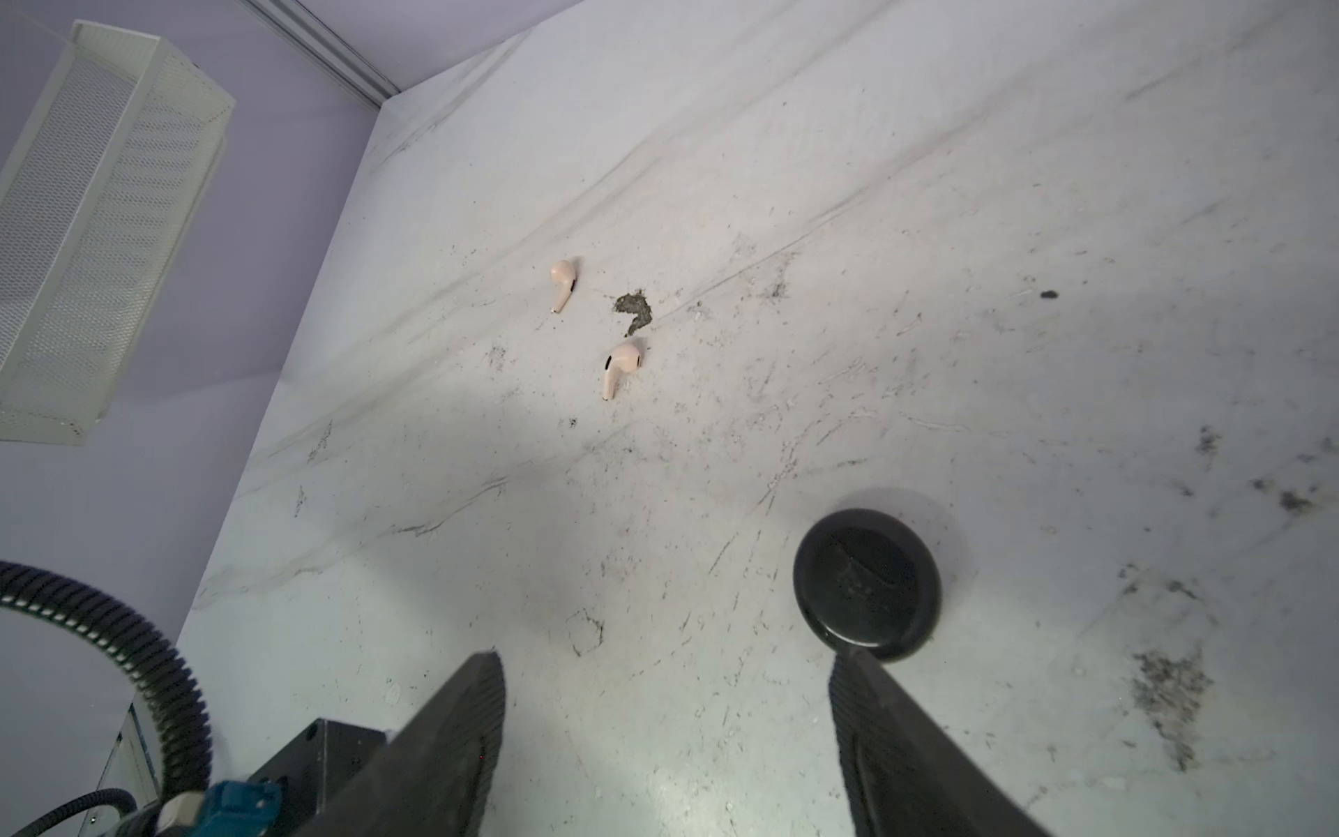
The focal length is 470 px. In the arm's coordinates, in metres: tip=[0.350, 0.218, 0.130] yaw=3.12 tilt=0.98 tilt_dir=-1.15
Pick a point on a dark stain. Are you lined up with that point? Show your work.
Dark stain: pixel (1169, 690)
Where the gripper would land if it went straight down: (816, 647)
Error right in the picture: about 0.098 m
Error up in the picture: about -0.007 m
Picture right, in the arm's axes = (cos(yaw), sin(yaw)) = (cos(3.12), sin(3.12)) = (-1.000, 0.022)
Picture up, in the arm's axes = (-sin(yaw), cos(yaw)) = (-0.022, -1.000)
Move = error right * picture right + error up * picture up = 0.098 * (-1.000, 0.022) + (-0.007) * (-0.022, -1.000) = (-0.098, 0.009) m
Target = tip + move = (0.350, 0.218) + (-0.098, 0.009) = (0.252, 0.227) m
Length of the move = sqrt((-0.098)^2 + 0.009^2) = 0.098 m
Lined up (within 0.02 m)? 0.098 >= 0.02, so no
